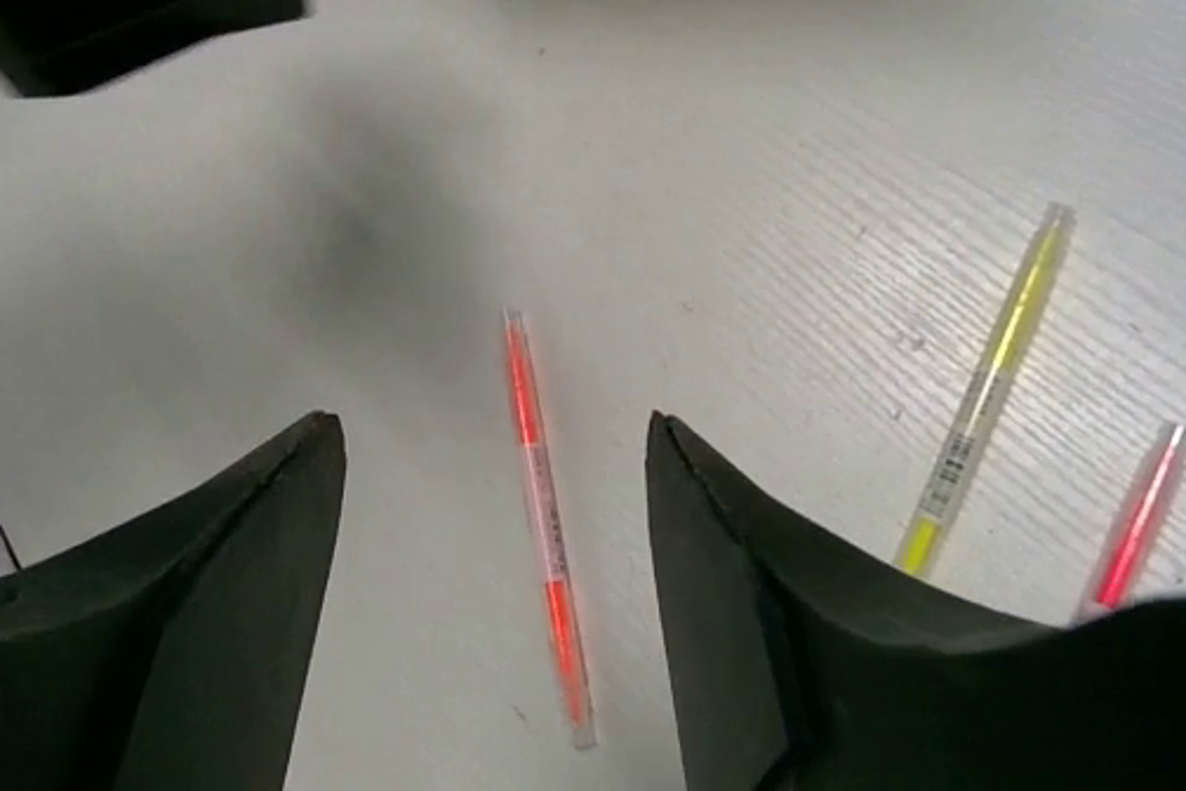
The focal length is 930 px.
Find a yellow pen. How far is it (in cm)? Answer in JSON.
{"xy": [989, 389], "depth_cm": 26.8}
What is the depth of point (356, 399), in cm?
37.8
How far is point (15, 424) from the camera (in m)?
0.475
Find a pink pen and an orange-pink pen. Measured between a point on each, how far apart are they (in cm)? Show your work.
Pink pen: at (1156, 483), depth ≈ 24.5 cm
Orange-pink pen: at (518, 354), depth ≈ 34.5 cm
Offset in the image plane ≈ 17.6 cm
Depth offset = 34.5 - 24.5 = 10.0 cm
Distance = √(offset in the image plane² + depth offset²) = √(17.6² + 10.0²) = 20.2 cm
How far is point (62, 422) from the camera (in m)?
0.458
